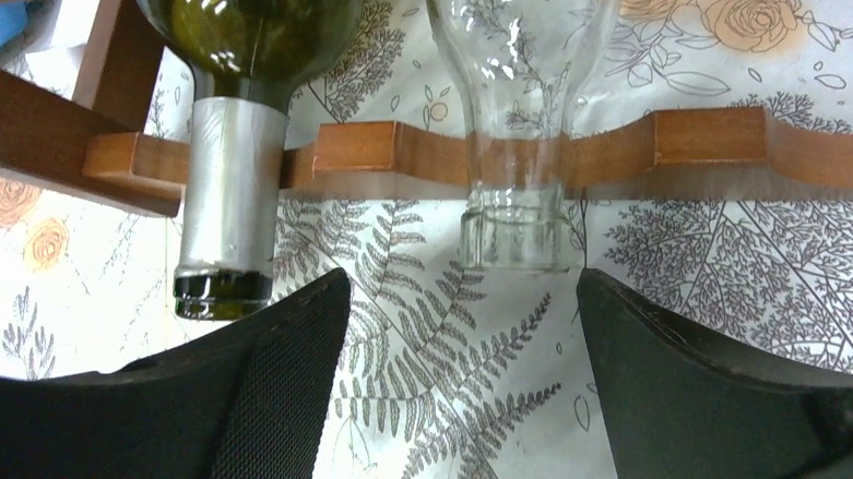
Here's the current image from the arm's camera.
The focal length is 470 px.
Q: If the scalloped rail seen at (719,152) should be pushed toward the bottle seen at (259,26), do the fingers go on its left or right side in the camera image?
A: right
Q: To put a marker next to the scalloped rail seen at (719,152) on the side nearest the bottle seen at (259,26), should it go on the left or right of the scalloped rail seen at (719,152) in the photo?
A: left
